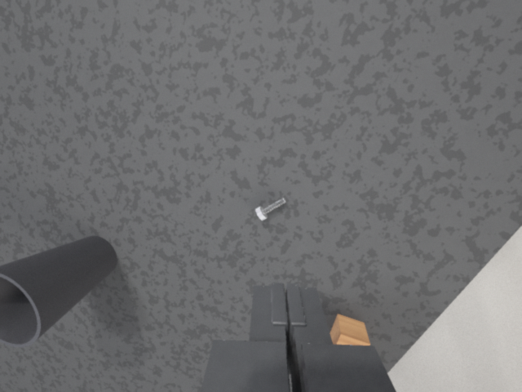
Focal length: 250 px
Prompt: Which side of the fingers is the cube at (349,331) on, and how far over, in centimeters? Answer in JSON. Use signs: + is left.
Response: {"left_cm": -6.5}

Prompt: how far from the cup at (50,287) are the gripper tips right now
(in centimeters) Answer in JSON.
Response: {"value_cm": 19.2}

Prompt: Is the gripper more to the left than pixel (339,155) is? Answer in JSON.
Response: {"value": true}

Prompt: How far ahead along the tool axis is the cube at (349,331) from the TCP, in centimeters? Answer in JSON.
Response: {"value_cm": 8.0}

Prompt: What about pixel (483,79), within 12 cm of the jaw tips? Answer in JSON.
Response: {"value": false}

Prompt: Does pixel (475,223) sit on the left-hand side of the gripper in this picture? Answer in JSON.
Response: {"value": false}

